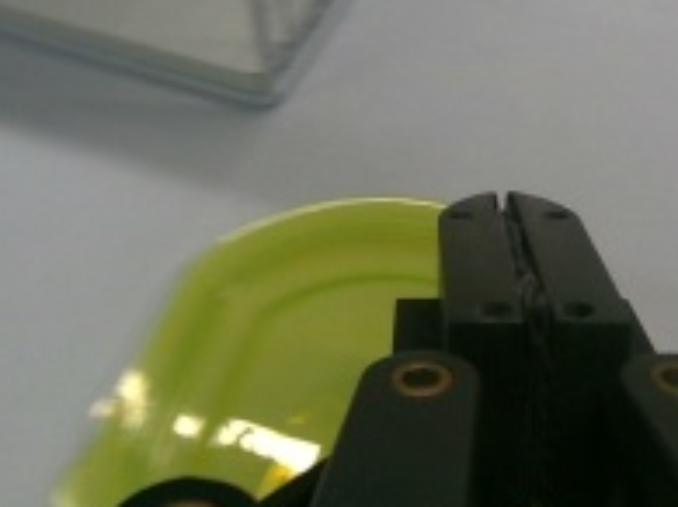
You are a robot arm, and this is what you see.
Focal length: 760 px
Question: camera distance: the spot at 457,338 less than the spot at 352,335? True or false?
Answer: True

Question: camera distance: the lime-green bowl seen at 276,321 less than the spot at 36,196? True or false?
Answer: True

Question: camera distance: the spot at 676,421 less than the spot at 130,307? True or false?
Answer: True

Question: camera distance: the spot at 293,314 less than the spot at 314,32? True or false?
Answer: True

